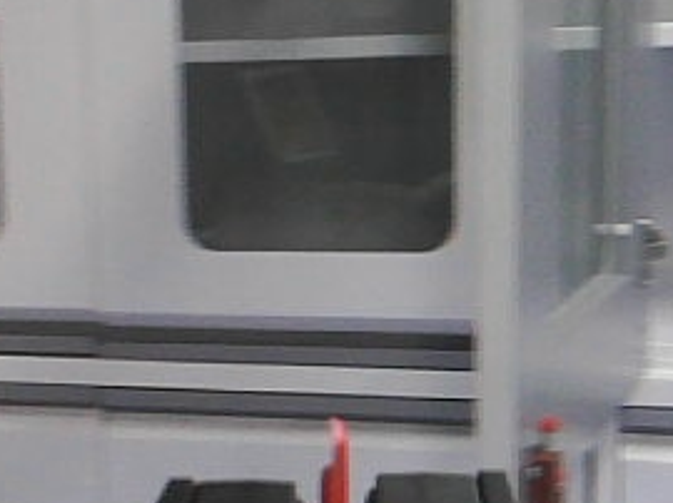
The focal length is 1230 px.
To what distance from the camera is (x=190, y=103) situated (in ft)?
3.555

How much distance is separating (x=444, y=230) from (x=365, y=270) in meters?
0.079

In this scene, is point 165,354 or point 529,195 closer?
point 529,195

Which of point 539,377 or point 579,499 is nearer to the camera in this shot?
point 539,377

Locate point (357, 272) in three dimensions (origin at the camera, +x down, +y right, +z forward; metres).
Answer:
(0.018, 0.018, 1.064)

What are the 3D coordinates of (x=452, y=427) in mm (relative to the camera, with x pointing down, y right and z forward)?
(152, 100, 1062)

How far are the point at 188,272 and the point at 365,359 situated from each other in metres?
0.180

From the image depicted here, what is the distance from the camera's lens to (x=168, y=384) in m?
1.130

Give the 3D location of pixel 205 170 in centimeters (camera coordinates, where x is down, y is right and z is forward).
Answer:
(-7.2, -11.7, 108.8)

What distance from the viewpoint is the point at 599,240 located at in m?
0.939

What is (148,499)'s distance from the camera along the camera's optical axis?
115.4 cm

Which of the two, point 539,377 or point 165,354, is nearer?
point 539,377

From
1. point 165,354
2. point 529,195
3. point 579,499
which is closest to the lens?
point 529,195

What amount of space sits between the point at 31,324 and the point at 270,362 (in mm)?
240

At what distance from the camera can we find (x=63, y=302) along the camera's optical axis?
1.146 meters

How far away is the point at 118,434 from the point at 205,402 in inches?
3.79

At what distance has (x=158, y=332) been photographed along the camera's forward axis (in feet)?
3.691

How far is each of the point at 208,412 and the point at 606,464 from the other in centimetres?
35.8

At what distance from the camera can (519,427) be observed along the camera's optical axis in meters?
0.661

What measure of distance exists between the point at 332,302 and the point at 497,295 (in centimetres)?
43.7

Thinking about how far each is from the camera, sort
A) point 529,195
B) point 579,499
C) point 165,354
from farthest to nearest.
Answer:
point 165,354 → point 579,499 → point 529,195

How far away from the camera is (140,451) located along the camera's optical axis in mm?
1150

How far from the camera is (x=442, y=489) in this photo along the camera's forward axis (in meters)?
0.109
